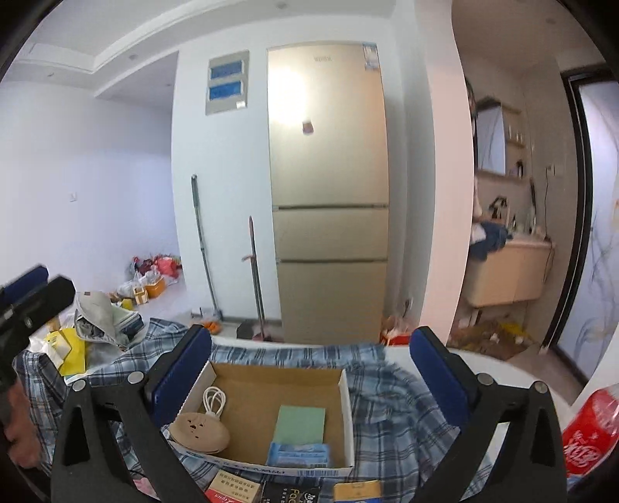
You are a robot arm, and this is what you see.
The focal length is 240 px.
sensor-to-spot at pixel (455, 180) distance	97.6 centimeters.
lens-to-spot at pixel (429, 165) distance	104.1 centimeters.
the spot at pixel (225, 229) depth (from camera)	162.8 centimeters.
Euclidean the spot at pixel (441, 219)–the spot at pixel (381, 196)	35.9 centimeters.
the spot at pixel (441, 219) vs the spot at pixel (158, 240) nearer	The spot at pixel (441, 219).
